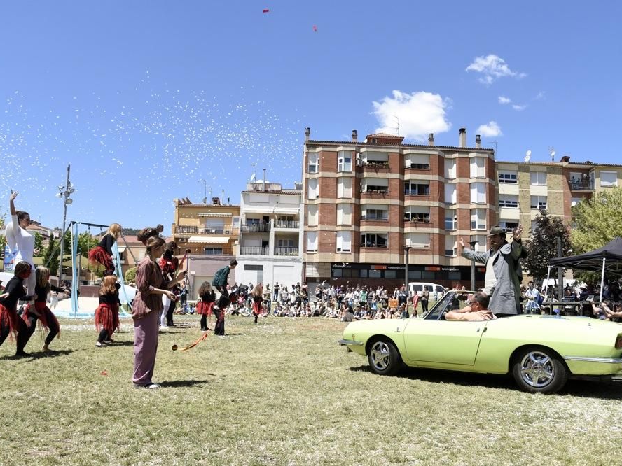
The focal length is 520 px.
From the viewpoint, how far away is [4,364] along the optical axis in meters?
7.57

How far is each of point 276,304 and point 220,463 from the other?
2955cm

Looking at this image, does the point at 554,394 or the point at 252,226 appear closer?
the point at 554,394

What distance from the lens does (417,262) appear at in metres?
49.9

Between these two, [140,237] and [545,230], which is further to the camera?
[545,230]

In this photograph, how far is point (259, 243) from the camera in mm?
57133

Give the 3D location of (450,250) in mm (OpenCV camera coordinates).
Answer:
(13734, 1689, 51238)

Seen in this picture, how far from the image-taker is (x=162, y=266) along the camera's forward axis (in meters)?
12.6

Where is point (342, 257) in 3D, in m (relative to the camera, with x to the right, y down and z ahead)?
(3.03, 2.31, 49.43)

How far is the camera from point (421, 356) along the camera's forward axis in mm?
7264

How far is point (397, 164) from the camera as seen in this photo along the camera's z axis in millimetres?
50834

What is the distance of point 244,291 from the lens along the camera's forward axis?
36.7 m

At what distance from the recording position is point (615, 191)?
36499 mm

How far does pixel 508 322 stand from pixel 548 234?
39579 millimetres

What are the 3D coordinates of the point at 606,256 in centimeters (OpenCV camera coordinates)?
(848, 67, 1504)

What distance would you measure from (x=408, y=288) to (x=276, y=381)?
36604mm

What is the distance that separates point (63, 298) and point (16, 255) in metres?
21.5

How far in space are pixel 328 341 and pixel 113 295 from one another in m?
5.00

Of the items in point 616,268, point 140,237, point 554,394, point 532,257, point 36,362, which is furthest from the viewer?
point 532,257

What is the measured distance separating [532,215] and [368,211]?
1736cm

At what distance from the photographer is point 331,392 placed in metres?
6.27

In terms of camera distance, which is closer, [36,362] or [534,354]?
[534,354]

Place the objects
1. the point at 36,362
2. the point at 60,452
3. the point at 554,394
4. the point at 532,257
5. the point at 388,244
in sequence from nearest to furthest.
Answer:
1. the point at 60,452
2. the point at 554,394
3. the point at 36,362
4. the point at 532,257
5. the point at 388,244
